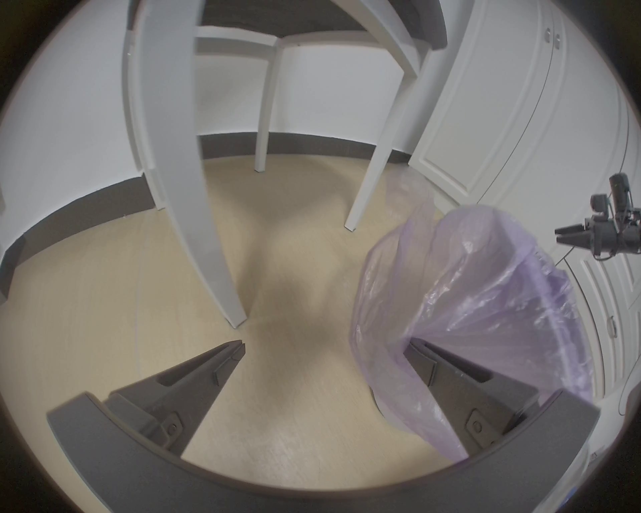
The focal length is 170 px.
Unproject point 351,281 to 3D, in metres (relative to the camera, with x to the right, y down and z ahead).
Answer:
(0.061, 0.047, 0.332)

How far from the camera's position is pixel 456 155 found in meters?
0.548

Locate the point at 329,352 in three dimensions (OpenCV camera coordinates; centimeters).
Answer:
(1.4, 14.1, 23.8)

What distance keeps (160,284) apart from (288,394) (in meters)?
0.270

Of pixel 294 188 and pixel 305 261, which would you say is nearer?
pixel 305 261

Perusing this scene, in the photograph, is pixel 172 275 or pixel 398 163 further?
pixel 398 163

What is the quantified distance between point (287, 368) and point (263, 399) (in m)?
0.053

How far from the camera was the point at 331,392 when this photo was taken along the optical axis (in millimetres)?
201

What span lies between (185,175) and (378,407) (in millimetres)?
326

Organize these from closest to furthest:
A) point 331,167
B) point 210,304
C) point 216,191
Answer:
point 210,304
point 216,191
point 331,167

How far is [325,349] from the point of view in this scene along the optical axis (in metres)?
0.240

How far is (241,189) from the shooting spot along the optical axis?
443mm

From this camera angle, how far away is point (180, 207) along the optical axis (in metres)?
0.078

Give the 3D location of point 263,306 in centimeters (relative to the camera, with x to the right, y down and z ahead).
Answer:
(-8.8, 7.8, 26.0)

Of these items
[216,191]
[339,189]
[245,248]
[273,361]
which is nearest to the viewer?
[273,361]

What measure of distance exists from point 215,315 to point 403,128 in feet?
4.006

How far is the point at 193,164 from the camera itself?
69mm

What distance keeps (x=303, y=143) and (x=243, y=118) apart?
275mm

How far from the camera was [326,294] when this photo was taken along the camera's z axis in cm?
30.1

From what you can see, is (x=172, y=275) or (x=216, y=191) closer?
(x=172, y=275)

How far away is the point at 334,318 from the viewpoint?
0.275m

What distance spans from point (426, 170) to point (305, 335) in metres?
0.877

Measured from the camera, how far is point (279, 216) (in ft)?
1.329
